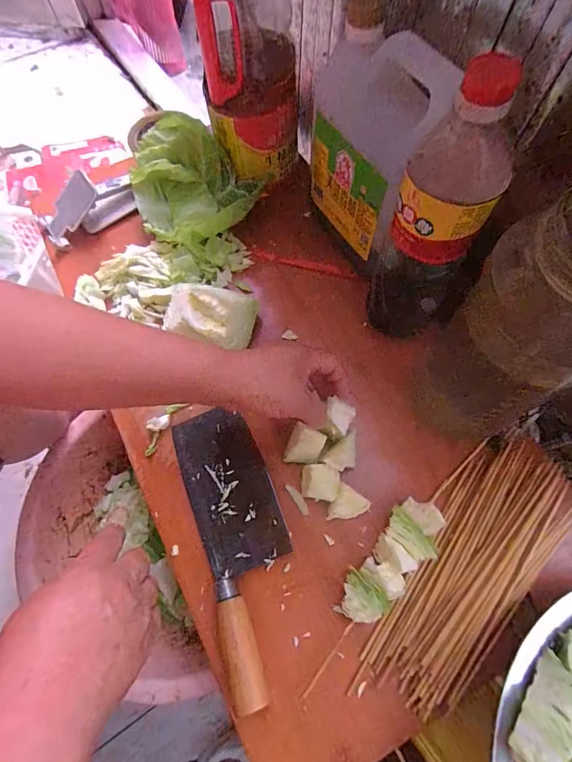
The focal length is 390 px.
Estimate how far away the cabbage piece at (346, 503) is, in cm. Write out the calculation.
Endpoints: (328, 506), (370, 506)
Physical span ≈ 4.1 cm
Span in pixels = 370 − 328 = 42 px
Distance = focal length × physical span ÷ span in pixels = 390 × 4.1 ÷ 42 = 38.1 cm
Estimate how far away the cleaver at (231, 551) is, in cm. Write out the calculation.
Endpoints: (202, 413), (268, 705)
Physical span ≈ 29.1 cm
Span in pixels = √((268 − 202)² + (705 − 413)²) = 299 px
Distance = focal length × physical span ÷ span in pixels = 390 × 29.1 ÷ 299 = 38.0 cm
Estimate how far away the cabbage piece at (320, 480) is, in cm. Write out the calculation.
Endpoints: (300, 483), (340, 483)
Physical span ≈ 4.0 cm
Span in pixels = 340 − 300 = 40 px
Distance = focal length × physical span ÷ span in pixels = 390 × 4.0 ÷ 40 = 39.0 cm
